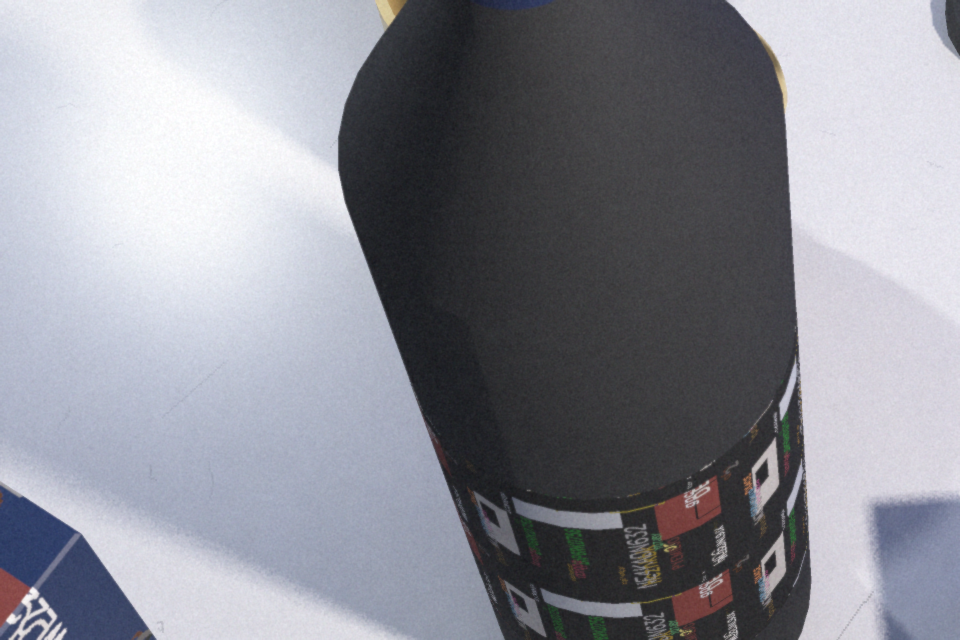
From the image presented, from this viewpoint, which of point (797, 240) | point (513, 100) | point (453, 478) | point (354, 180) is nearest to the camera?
point (513, 100)

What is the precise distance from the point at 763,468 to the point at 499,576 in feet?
0.267

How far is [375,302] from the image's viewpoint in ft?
2.426

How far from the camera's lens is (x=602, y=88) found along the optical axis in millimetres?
436

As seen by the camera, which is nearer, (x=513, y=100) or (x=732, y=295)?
(x=513, y=100)

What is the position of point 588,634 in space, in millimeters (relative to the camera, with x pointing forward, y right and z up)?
(604, 27, -77)

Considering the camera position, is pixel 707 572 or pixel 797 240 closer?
pixel 707 572

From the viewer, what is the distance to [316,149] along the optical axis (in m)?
0.768

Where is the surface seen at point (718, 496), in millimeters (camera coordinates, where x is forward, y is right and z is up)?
(546, 53, -39)

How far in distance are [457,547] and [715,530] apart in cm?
15.1

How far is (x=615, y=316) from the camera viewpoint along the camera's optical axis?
460 millimetres

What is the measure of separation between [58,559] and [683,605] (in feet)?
0.542

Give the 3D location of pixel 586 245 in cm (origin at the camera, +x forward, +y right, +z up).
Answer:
(45.1, 1.9, 1.4)

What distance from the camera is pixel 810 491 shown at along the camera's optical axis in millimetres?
691

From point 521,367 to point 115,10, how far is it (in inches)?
14.47

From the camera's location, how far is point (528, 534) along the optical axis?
1.828 ft

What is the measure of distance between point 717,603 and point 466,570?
116 mm

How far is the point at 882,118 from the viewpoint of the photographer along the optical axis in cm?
74.5

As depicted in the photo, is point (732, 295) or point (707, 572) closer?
point (732, 295)

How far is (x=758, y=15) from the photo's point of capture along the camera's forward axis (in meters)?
0.769

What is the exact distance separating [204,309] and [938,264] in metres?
0.219

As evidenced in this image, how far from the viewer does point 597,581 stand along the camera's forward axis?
57.1 centimetres

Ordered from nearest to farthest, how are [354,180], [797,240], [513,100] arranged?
[513,100]
[354,180]
[797,240]
